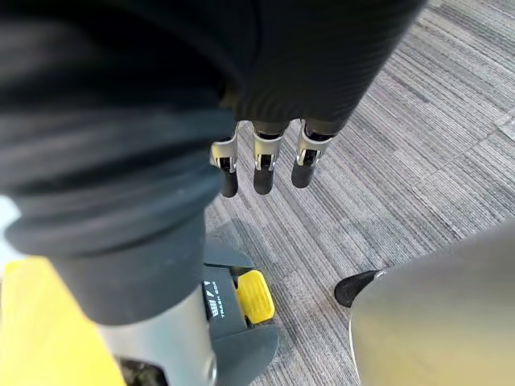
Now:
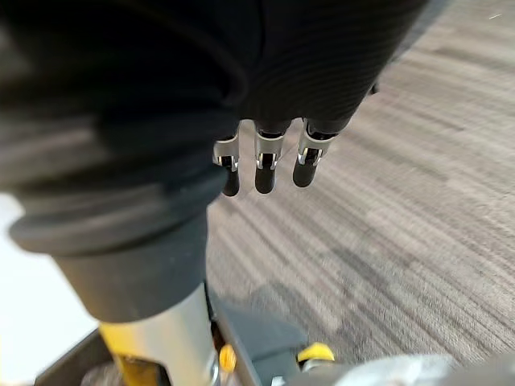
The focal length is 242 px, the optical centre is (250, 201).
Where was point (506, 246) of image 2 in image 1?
[420, 215]
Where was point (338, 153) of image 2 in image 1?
hidden
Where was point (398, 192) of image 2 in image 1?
[351, 155]
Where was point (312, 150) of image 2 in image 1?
on the gripper
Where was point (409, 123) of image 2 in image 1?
[382, 88]
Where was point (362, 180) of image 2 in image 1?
hidden
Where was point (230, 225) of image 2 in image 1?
hidden
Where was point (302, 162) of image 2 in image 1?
on the gripper
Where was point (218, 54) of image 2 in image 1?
on the gripper
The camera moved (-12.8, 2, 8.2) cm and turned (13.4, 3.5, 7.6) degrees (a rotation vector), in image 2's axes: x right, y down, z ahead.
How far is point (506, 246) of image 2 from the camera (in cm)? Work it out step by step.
In image 1: (420, 215)
Lens distortion: too large to triangulate
Depth by eye ≈ 42.1 cm
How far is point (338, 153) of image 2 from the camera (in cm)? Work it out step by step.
In image 1: hidden, so can't triangulate
Depth by eye ≈ 64.1 cm
